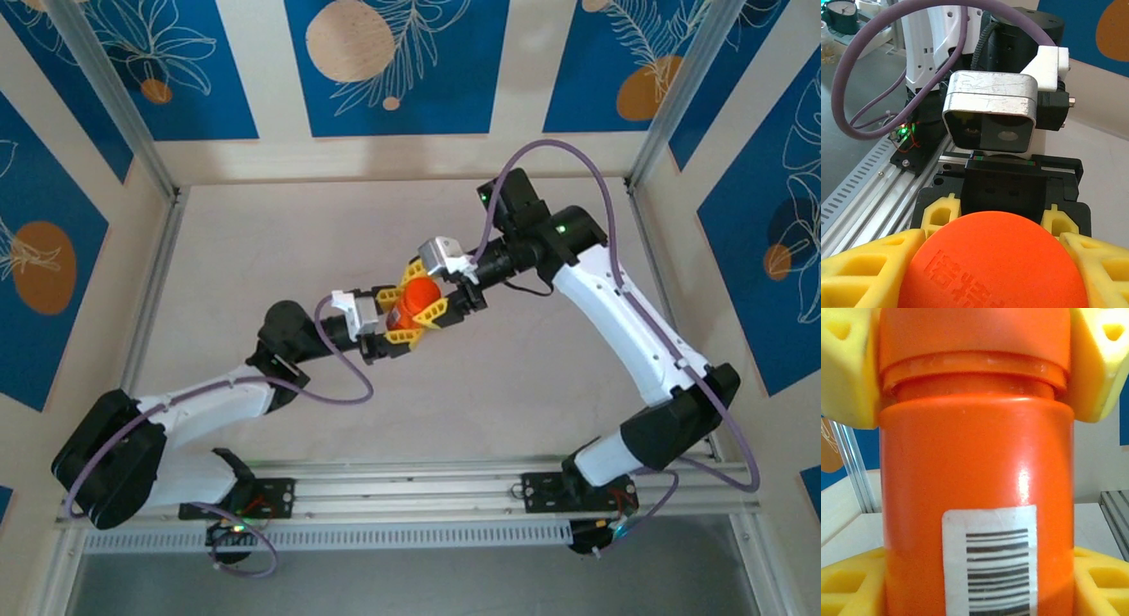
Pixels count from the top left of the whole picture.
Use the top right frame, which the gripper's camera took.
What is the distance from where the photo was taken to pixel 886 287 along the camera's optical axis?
0.06m

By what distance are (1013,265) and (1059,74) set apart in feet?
0.32

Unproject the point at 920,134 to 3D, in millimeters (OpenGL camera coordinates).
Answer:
(-112, 40, -526)

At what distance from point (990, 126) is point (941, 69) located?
15.7 centimetres

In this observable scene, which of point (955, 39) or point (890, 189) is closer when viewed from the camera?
point (955, 39)

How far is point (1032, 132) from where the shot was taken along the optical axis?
0.11m

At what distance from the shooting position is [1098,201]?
51.6 centimetres

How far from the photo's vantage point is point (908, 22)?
0.36 meters

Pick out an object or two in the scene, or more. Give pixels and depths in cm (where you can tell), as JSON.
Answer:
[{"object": "purple cable", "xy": [841, 77]}, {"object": "cap", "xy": [997, 263], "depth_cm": 6.7}]

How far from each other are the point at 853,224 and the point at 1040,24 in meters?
0.41

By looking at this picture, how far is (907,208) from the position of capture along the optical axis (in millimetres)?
459

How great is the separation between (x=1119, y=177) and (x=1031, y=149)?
0.51 meters

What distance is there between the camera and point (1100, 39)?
1.890ft

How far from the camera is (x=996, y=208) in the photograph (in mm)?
175

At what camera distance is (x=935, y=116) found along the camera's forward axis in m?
0.47

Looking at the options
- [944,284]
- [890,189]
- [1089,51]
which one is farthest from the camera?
[1089,51]

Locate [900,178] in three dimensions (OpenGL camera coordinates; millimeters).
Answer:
(-144, -48, -495)

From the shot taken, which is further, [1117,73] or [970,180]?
[1117,73]
